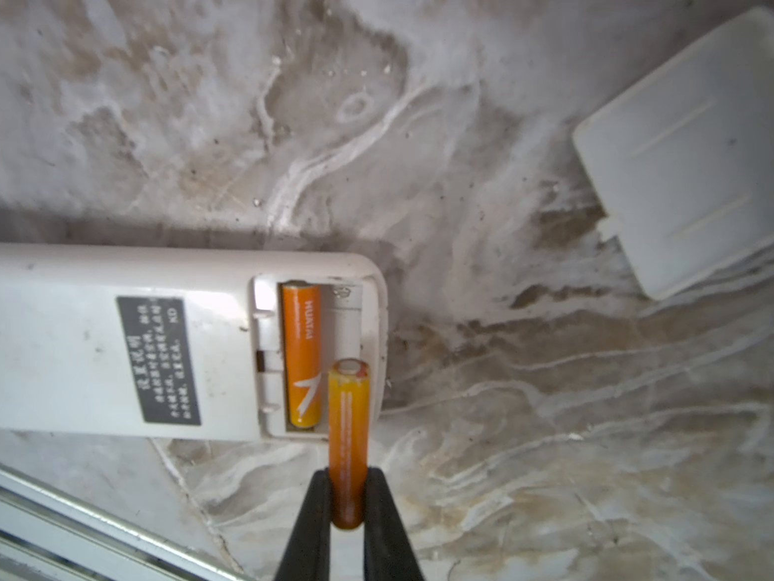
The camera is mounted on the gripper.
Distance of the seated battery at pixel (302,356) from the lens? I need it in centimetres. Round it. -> Maybe 9 centimetres.
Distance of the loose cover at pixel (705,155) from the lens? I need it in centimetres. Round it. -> Maybe 8 centimetres.
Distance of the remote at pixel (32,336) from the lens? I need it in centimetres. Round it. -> Maybe 9 centimetres.
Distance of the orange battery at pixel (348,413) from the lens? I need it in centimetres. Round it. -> Maybe 8 centimetres.
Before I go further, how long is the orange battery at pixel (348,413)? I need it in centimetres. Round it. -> Roughly 4 centimetres at its longest.
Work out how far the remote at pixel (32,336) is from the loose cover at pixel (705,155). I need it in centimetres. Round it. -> Roughly 17 centimetres.
